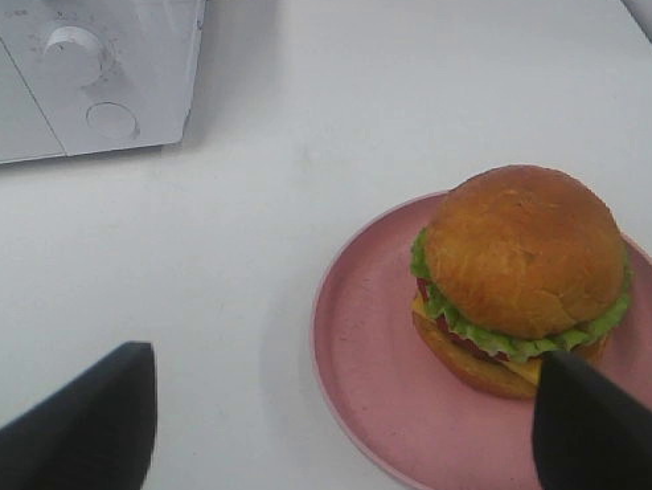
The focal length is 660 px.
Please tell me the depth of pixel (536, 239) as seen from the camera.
Somewhere near 31.2 cm.
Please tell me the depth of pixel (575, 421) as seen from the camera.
Somewhere near 10.4 cm.
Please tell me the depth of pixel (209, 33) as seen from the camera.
Somewhere near 64.8 cm.
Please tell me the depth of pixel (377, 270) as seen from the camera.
Somewhere near 42.7 cm.
